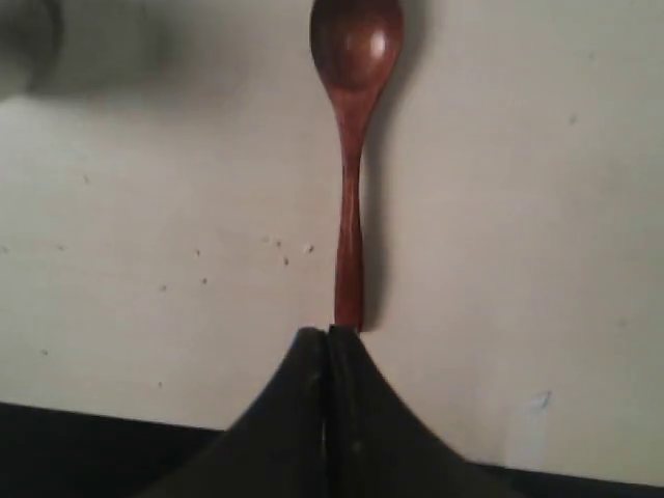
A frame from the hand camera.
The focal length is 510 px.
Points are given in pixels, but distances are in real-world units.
distance pixel column 617, row 293 to pixel column 58, row 104: 28.7 cm
distance camera to pixel column 126, row 342: 28.8 cm
measured depth of pixel column 58, row 104: 25.1 cm
depth gap pixel column 115, row 465 vs pixel column 617, row 293: 6.4 cm
